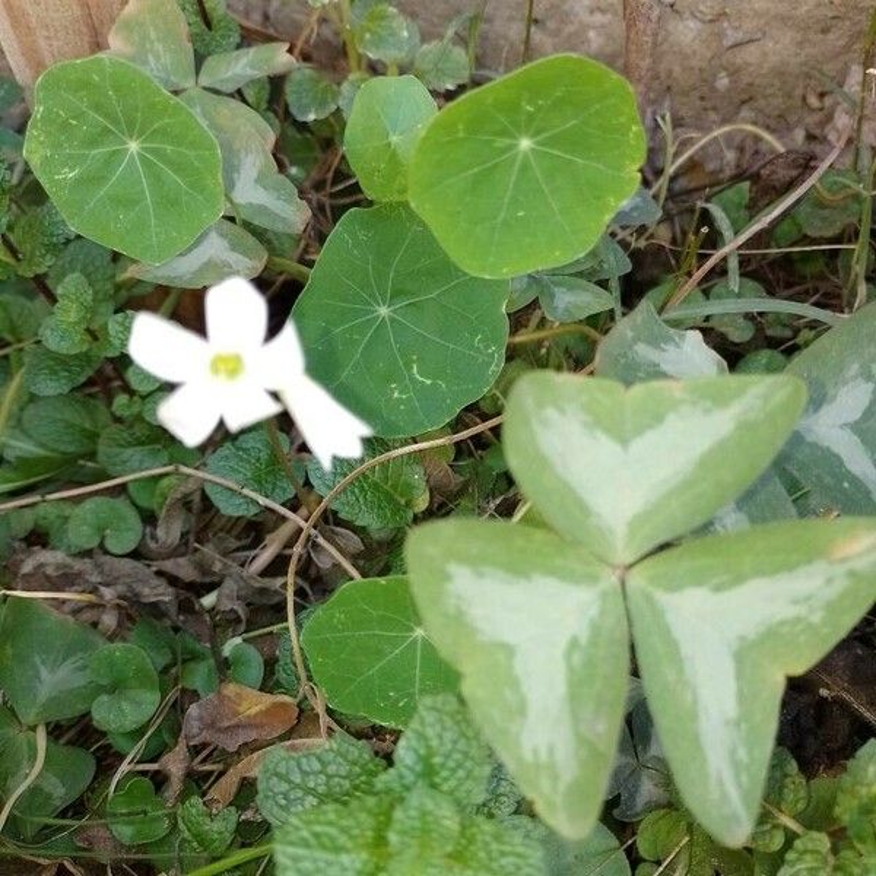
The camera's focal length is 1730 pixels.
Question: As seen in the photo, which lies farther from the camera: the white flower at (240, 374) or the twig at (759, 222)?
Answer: The twig

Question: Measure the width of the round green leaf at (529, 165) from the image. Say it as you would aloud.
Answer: Five centimetres

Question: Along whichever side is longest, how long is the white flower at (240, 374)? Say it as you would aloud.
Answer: Five centimetres

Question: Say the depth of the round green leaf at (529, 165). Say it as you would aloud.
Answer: Thirty-five centimetres

